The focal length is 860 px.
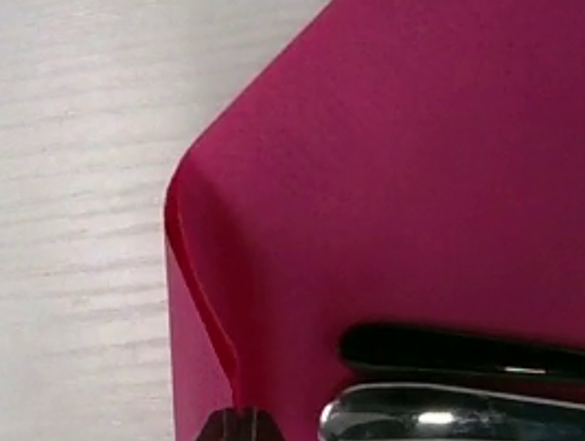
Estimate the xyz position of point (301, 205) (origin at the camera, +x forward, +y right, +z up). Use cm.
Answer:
(17.9, 0.2, 0.3)

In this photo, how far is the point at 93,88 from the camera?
0.183 m

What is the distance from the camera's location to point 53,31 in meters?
0.182

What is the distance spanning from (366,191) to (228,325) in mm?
42

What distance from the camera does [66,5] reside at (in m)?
0.180

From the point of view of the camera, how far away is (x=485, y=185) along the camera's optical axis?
0.173 meters

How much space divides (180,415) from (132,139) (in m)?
0.063

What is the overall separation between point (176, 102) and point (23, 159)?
1.48 inches

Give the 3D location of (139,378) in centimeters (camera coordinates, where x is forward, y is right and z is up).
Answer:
(19.3, -3.6, -3.6)

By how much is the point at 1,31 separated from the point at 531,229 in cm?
11.7

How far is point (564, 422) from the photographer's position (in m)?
0.176

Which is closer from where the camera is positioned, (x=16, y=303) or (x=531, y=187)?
(x=531, y=187)

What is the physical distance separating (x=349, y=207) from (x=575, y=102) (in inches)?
1.85

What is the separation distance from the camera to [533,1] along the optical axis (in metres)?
0.166

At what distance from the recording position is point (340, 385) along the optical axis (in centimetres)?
18.5

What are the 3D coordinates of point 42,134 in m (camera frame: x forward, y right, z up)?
(0.186, -0.054, 0.018)

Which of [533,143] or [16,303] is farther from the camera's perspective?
[16,303]

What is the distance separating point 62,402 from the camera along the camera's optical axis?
0.198 meters

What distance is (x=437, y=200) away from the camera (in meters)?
0.175

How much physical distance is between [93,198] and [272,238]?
0.041m
